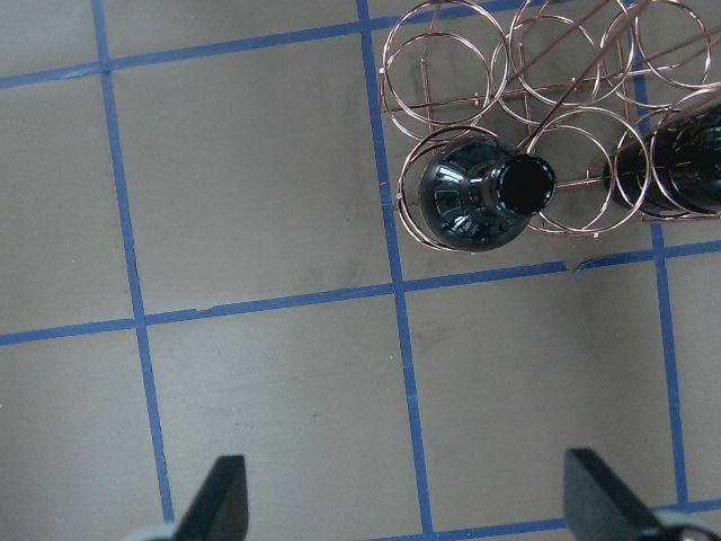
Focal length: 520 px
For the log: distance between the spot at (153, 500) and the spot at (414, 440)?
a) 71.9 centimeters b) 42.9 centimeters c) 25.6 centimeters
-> c
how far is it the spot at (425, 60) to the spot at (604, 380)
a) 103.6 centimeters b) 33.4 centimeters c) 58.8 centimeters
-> b
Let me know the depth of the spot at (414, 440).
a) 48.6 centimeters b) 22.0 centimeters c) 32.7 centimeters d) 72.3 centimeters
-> a
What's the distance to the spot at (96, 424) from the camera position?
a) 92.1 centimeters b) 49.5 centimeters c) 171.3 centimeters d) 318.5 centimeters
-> b
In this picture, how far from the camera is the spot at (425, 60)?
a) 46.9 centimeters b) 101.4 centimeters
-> a
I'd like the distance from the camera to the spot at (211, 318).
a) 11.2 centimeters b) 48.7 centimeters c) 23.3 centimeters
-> b
